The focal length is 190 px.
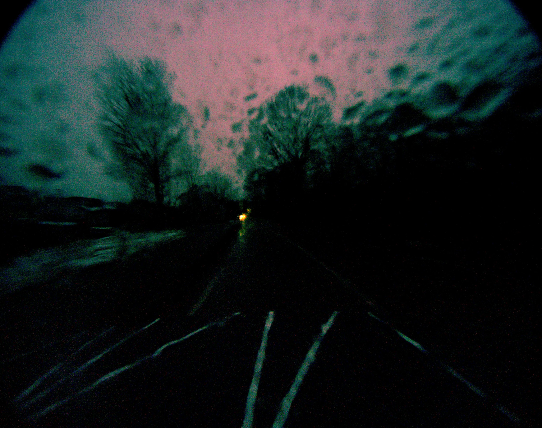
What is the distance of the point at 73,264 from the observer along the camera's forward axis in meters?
6.26

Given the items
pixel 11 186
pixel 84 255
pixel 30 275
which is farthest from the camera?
pixel 11 186

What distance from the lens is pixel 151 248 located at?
29.4 ft

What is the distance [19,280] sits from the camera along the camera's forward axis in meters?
4.66

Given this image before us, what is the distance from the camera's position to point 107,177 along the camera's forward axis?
19.3 m

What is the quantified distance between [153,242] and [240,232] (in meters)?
7.31

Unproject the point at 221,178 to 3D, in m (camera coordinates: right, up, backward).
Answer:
(-11.04, 8.28, -42.01)

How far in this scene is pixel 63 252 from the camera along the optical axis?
7.22m

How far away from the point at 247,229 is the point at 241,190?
2708 cm

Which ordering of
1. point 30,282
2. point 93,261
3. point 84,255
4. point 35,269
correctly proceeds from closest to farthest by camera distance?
1. point 30,282
2. point 35,269
3. point 93,261
4. point 84,255

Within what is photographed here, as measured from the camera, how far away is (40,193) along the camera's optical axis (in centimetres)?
3520

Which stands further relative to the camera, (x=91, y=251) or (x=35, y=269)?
(x=91, y=251)

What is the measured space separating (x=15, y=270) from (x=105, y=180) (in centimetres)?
1798

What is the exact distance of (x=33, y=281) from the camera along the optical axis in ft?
15.4

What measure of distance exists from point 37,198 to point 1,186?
14.4 feet

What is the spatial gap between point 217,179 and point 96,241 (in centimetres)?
3517

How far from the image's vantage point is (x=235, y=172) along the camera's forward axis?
2802 centimetres

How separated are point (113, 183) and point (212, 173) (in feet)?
96.7

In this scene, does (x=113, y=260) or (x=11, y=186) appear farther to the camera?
(x=11, y=186)

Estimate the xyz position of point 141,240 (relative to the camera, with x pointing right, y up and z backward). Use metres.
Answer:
(-7.94, -1.45, -11.61)

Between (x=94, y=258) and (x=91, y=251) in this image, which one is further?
(x=91, y=251)

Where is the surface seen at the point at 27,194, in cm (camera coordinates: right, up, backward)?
(-4103, 360, -3197)

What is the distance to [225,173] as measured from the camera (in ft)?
142
